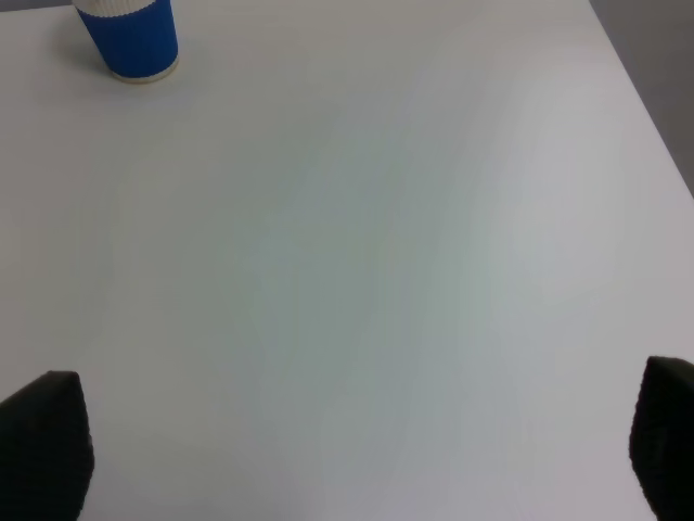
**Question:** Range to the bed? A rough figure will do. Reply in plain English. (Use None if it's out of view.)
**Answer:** None

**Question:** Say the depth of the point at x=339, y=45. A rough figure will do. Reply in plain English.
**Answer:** The depth of the point at x=339, y=45 is 53 cm.

